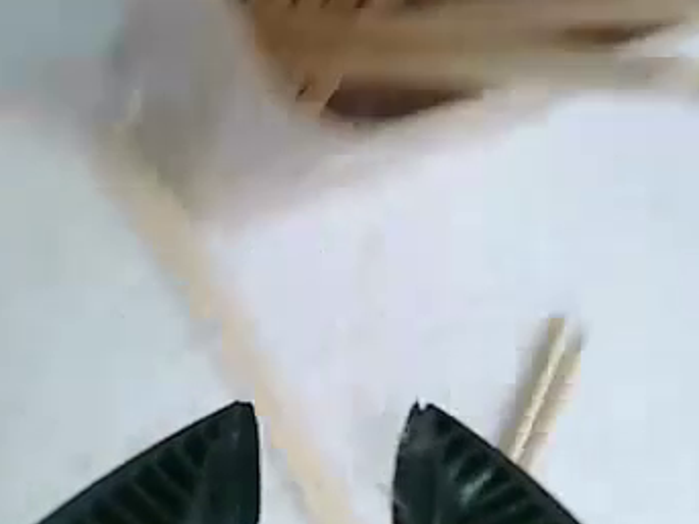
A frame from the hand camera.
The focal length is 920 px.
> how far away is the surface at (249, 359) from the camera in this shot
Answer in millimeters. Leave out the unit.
283
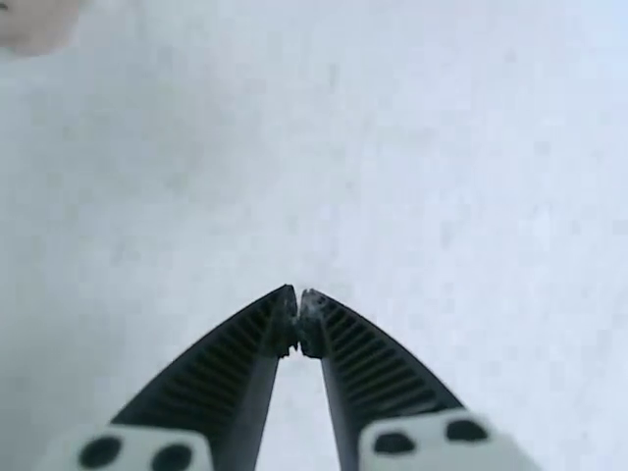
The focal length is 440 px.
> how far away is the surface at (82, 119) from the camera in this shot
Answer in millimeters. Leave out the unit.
218
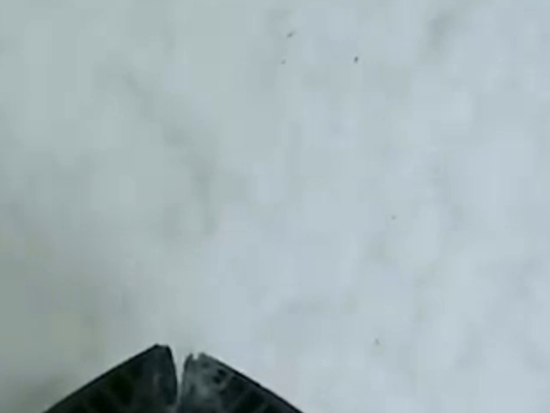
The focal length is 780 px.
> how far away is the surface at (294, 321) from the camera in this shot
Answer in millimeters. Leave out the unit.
168
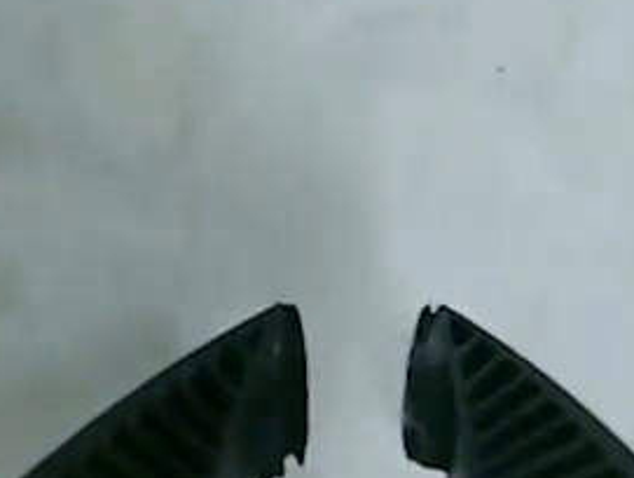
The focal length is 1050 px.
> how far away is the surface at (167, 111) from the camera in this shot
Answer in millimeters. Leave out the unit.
159
